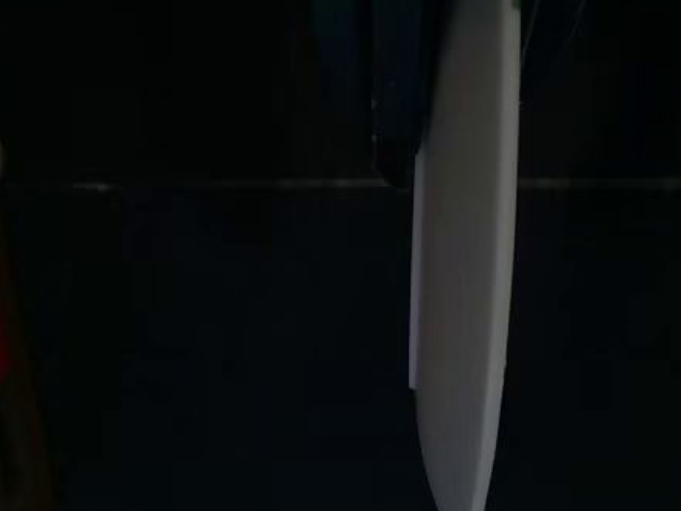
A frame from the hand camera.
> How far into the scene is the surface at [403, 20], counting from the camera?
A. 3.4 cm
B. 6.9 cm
B
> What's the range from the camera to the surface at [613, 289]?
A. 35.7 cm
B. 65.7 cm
B
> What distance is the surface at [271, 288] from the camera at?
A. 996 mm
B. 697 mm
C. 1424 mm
B
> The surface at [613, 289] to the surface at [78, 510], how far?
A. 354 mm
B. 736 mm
B
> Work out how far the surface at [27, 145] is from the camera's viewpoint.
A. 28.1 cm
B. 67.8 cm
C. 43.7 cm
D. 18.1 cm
B
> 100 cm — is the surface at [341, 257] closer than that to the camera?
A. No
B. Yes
B
